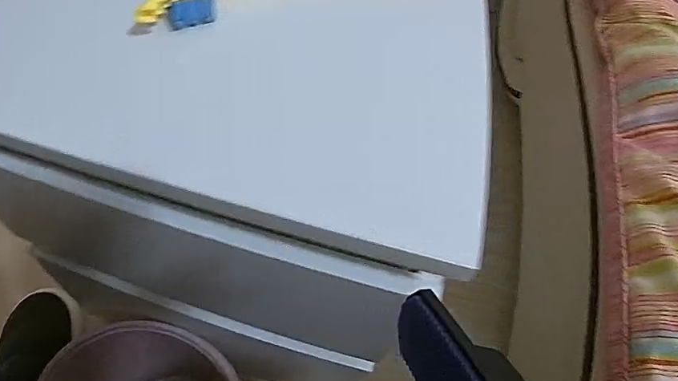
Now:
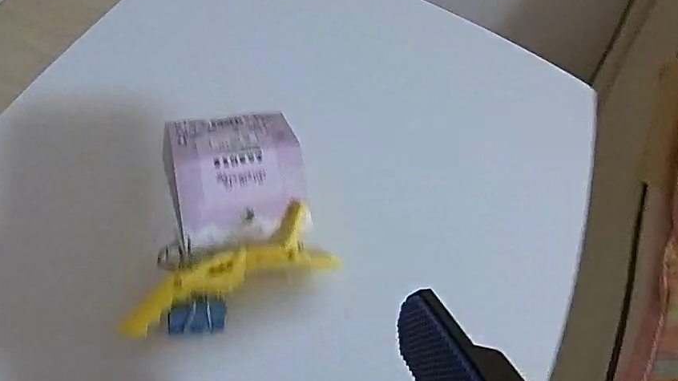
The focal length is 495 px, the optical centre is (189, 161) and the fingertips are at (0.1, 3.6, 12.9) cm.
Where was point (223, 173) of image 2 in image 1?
out of view
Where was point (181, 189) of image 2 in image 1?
out of view
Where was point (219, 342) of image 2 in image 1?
[209, 29]
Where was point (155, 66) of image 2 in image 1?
out of view
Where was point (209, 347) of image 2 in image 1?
[202, 33]
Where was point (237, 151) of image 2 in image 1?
out of view
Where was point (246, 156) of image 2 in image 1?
out of view
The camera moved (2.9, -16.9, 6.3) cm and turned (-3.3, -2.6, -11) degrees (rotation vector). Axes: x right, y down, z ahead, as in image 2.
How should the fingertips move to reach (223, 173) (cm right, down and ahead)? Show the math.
In image 1: out of view, so can't triangulate
Depth: about 23.9 cm
Right of the camera = (x - centre x) * depth / focal length = (223 - 189) * 23.9 / 495 = 1.6 cm
Down from the camera = (y - centre y) * depth / focal length = (173 - 161) * 23.9 / 495 = 0.6 cm
Offset = (right, down, depth) - fingertips = (1.6, 0.6, 23.9) - (0.1, 3.6, 12.9) = (1.5, -3.0, 11.0) cm
Would the fingertips close on that exact spot? no
